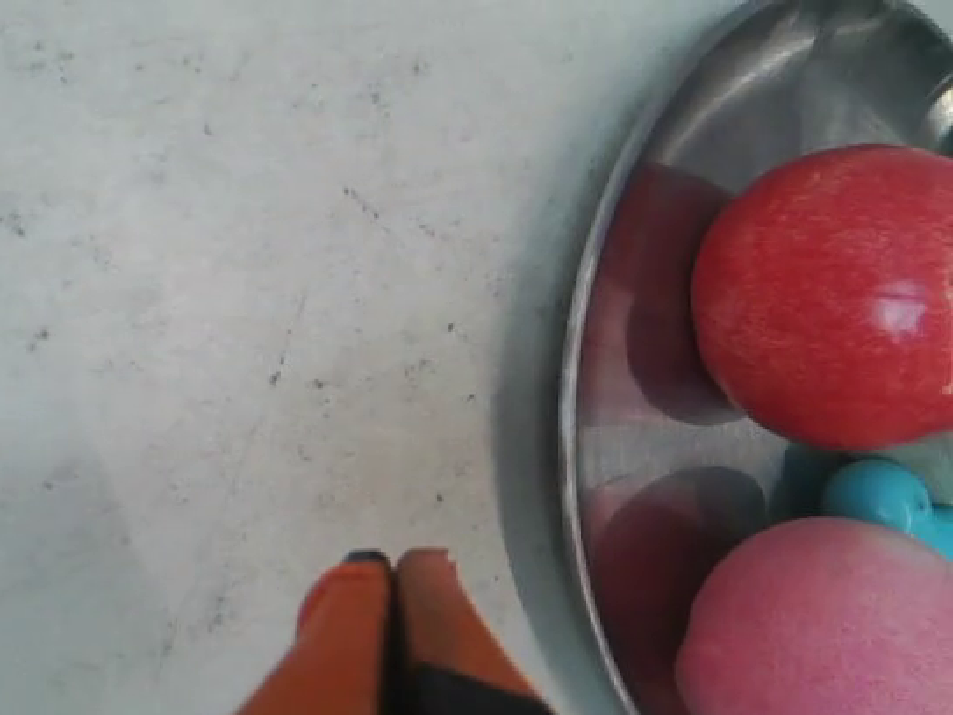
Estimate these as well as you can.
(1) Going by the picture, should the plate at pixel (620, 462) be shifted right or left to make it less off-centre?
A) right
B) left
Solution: B
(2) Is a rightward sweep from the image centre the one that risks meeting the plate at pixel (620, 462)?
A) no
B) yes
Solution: B
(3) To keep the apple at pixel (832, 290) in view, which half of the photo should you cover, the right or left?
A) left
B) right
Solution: A
